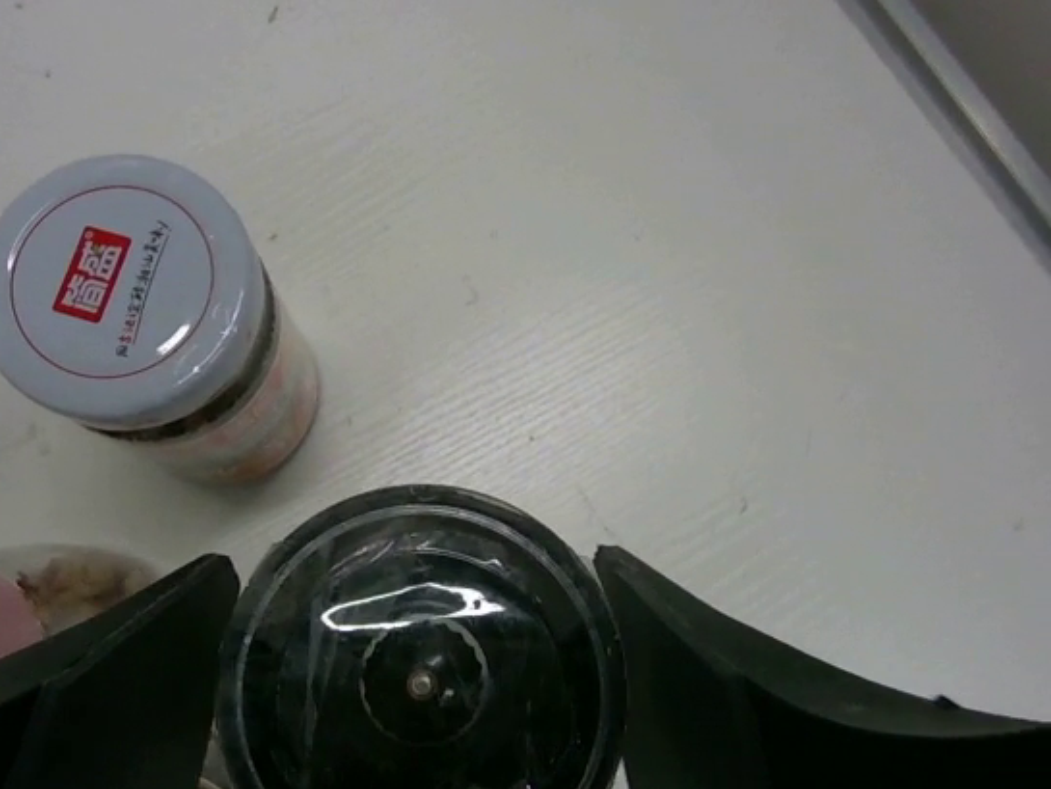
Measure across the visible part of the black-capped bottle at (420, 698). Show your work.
Real size ≈ 6.2 cm
Edge pixels: (218, 698), (623, 698)
Apparent size = 623 - 218 = 405 px
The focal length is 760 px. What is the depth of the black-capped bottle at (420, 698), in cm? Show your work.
Depth = focal length * real size / apparent size = 760 * 6.2 / 405 = 11.6 cm
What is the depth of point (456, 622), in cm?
11.6
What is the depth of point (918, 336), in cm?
26.4
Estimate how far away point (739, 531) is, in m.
0.252
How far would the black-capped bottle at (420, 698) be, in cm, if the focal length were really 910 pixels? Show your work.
Depth = focal length * real size / apparent size = 910 * 6.2 / 405 = 13.9 cm
